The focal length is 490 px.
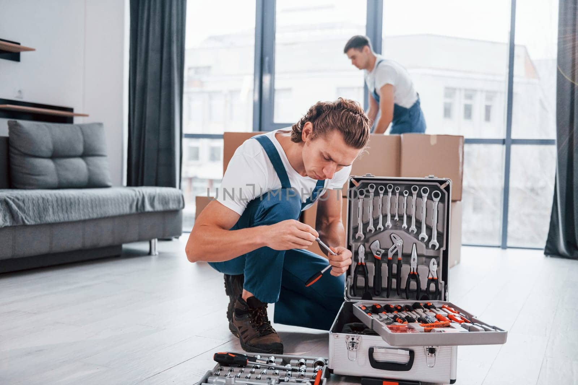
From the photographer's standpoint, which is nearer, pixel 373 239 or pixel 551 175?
pixel 373 239

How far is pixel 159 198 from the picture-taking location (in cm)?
323

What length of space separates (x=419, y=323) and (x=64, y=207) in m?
2.10

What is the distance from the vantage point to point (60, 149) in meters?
3.27

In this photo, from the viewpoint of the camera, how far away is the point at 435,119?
396 centimetres

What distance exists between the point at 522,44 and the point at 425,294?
2938 mm

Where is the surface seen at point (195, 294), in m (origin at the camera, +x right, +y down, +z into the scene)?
(-0.42, 0.45, 2.21)

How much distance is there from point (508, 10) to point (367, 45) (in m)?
1.51

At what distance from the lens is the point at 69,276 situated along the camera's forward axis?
2.51m

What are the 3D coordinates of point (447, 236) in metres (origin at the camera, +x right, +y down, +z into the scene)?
(0.49, 0.14, 1.54)

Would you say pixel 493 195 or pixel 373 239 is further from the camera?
pixel 493 195

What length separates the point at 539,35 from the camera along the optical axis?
367 centimetres

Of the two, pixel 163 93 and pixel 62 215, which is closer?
pixel 62 215

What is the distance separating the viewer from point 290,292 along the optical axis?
166cm

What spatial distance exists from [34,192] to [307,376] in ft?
6.50

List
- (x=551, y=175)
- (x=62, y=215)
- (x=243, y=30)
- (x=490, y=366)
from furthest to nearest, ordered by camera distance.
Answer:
1. (x=243, y=30)
2. (x=551, y=175)
3. (x=62, y=215)
4. (x=490, y=366)

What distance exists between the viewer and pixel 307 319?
1.66 meters

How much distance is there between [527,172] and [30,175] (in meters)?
3.49

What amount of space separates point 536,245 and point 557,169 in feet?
2.12

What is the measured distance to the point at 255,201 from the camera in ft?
4.83

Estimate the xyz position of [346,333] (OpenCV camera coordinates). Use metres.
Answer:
(0.15, 0.37, 1.31)

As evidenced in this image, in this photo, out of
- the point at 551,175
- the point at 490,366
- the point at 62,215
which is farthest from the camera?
the point at 551,175

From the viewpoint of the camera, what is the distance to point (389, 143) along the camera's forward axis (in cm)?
292
